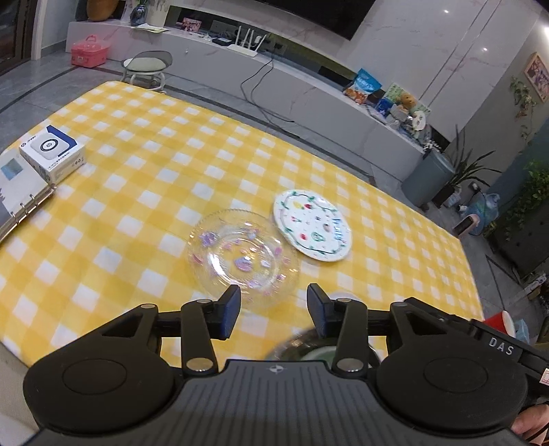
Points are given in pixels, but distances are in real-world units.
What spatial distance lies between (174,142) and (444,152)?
1964 millimetres

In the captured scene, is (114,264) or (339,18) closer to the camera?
(114,264)

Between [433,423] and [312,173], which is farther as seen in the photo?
[312,173]

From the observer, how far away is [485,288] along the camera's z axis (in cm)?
142.7

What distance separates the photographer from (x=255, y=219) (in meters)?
0.362

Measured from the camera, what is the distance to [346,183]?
543 millimetres

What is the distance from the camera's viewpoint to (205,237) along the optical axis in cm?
30.9

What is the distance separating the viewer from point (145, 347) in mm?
62

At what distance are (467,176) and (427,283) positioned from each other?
5.603 ft

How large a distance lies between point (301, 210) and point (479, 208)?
2.225m

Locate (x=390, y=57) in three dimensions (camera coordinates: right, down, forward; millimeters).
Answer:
(772, -1154, 1304)

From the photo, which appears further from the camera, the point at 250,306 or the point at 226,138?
the point at 226,138

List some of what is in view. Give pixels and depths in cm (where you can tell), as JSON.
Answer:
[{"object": "yellow checked tablecloth", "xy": [137, 178], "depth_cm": 32.1}, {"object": "TV bench", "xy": [308, 100], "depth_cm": 143.3}, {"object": "clear glass plate", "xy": [243, 255]}]

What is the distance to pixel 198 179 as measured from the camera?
1.209 ft

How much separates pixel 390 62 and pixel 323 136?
738 millimetres

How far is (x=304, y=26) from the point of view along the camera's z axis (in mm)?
1264

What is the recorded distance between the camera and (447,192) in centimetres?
170.1

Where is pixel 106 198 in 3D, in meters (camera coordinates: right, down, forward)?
(-0.221, -0.041, 0.282)
